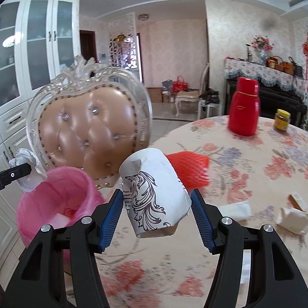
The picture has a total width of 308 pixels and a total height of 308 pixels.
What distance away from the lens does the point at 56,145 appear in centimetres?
50.0

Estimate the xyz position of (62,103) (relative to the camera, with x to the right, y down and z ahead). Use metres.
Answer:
(-0.356, -0.197, 0.465)

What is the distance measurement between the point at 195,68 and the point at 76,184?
152.95 inches

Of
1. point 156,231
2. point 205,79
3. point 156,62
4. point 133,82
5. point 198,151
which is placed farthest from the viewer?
point 156,62

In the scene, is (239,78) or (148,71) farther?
(148,71)

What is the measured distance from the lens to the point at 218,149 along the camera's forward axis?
0.450 metres

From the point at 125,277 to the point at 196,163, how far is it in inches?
10.28

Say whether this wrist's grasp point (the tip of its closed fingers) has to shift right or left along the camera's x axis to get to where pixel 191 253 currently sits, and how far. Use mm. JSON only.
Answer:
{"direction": "right", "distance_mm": 58}

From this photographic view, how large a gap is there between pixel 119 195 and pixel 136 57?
3.402 metres

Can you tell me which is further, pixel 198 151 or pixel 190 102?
pixel 190 102

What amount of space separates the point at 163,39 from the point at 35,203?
4253 millimetres

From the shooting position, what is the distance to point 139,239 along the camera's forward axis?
9.06 inches

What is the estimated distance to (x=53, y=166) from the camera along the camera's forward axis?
20.94 inches

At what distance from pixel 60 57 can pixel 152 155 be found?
67.98 inches

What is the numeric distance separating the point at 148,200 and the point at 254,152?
48.2 cm

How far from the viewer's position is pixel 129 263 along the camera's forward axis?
19.0cm

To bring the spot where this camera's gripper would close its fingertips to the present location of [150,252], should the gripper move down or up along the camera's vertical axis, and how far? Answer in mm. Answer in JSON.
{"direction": "down", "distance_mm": 128}

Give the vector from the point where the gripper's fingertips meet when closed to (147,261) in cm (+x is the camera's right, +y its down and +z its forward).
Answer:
(-1.6, 13.8, 6.6)

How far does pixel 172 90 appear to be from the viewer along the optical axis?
140.77 inches

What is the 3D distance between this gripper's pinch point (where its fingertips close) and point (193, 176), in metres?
0.187

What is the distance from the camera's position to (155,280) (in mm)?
163

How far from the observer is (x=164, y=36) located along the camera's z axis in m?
2.968

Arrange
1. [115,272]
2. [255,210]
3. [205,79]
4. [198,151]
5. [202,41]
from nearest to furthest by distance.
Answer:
[115,272] → [255,210] → [198,151] → [205,79] → [202,41]

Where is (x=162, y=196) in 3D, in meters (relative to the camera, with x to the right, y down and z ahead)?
(0.006, 0.028, 0.094)

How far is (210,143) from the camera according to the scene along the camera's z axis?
0.484m

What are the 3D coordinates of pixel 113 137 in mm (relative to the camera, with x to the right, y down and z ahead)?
(-157, -62, 542)

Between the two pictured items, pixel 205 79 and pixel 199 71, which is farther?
pixel 199 71
